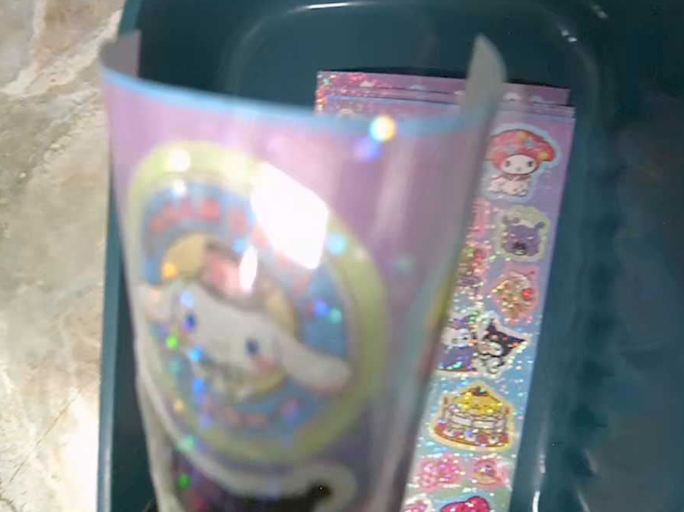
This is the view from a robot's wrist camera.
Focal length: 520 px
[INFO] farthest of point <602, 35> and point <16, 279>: point <16, 279>
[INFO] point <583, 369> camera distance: 7.9 in
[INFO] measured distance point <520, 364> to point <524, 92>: 3.6 in
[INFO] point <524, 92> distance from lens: 7.5 in
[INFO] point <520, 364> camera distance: 8.2 in
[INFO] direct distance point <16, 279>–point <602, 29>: 9.9 in
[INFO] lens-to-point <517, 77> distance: 7.5 in
